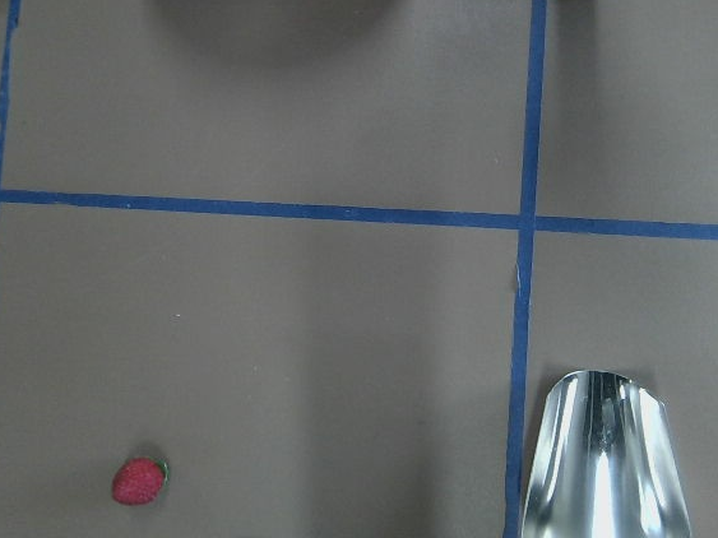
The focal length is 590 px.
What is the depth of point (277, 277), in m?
0.416
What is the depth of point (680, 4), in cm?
39.3
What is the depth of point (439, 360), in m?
0.398
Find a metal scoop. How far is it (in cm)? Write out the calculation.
Pixel: (605, 481)
Endpoints: (536, 454), (672, 454)
Apparent span = 672 - 536 = 136 px
Real span: about 8.3 cm
Distance from the camera = focal length * real span / apparent span = 590 * 8.3 / 136 = 36.0 cm
